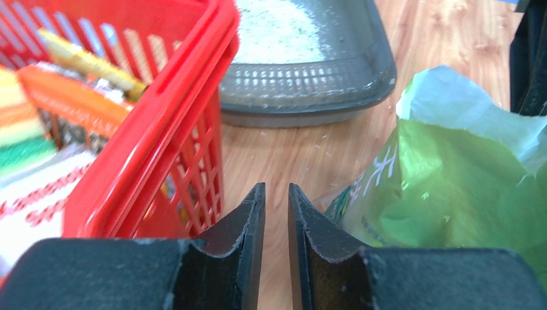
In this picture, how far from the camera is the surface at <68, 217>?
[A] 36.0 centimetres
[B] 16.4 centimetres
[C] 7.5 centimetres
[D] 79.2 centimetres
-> C
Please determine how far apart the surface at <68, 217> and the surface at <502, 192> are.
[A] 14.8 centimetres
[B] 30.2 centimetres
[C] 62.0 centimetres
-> A
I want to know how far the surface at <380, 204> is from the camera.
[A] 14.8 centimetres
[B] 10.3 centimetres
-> A
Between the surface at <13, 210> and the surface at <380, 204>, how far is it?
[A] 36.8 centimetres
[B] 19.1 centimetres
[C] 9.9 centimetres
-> B
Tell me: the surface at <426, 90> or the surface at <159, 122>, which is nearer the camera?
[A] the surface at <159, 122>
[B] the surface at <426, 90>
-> A
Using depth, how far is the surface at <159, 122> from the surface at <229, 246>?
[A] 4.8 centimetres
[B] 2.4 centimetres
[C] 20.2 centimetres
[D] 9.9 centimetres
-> A
